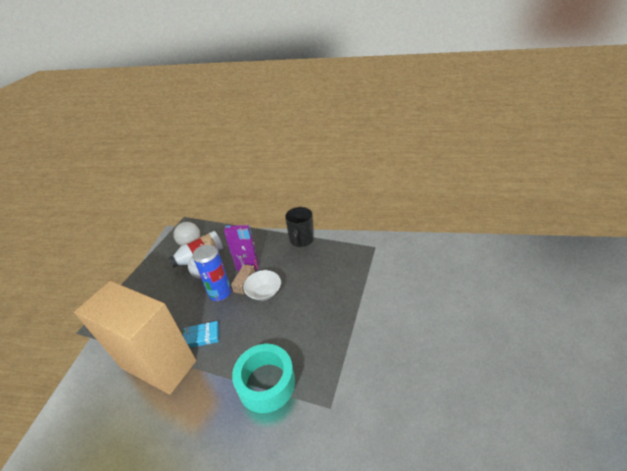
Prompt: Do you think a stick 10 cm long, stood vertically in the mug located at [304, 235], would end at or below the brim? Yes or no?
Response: No

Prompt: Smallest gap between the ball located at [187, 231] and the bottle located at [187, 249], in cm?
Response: 1 cm

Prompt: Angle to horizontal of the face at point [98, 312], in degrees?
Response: 0 degrees

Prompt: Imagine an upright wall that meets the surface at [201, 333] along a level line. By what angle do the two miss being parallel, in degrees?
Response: 90 degrees

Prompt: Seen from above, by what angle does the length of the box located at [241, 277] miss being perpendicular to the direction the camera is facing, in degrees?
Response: 73 degrees

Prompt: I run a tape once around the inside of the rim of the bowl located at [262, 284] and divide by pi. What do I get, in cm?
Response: 8 cm

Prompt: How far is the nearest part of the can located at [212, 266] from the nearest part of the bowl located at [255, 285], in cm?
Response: 4 cm

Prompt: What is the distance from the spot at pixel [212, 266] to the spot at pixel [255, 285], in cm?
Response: 13 cm

